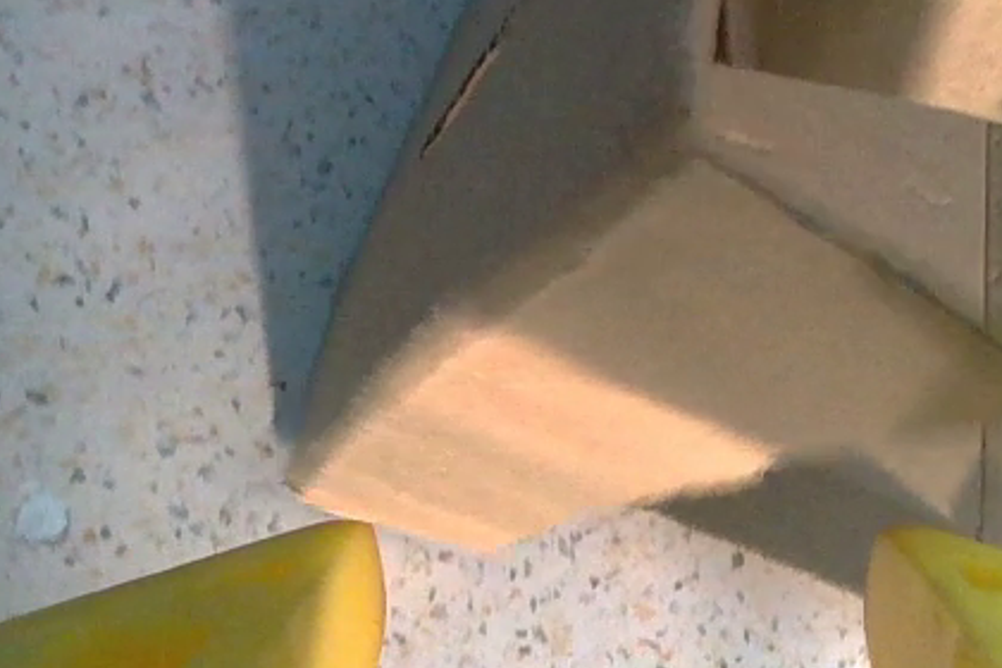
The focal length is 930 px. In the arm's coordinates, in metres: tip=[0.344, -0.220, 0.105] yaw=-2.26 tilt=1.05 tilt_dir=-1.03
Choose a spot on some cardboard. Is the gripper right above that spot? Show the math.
Cardboard: at (654, 273)
Spot straight below the gripper: (366, 640)
Gap right in the image ~ -0.012 m (as if seen from straight overhead; perspective puts the point's pixel right of the landing spot)
Gap up in the image ~ 0.021 m
Image right, in the arm's axes = (cos(yaw), sin(yaw)) = (cos(-2.26), sin(-2.26)) = (-0.636, -0.772)
Image up, in the arm's axes = (-sin(yaw), cos(yaw)) = (0.772, -0.636)
Move = gap right * image right + gap up * image up = -0.012 * (-0.636, -0.772) + 0.021 * (0.772, -0.636) = (0.024, -0.004) m
New position = tip + move = (0.344, -0.220) + (0.024, -0.004) = (0.368, -0.224) m
Distance to move = sqrt(0.024**2 + (-0.004)**2) = 0.024 m
Lined up (within 0.02 m)? 0.024 >= 0.02, so no
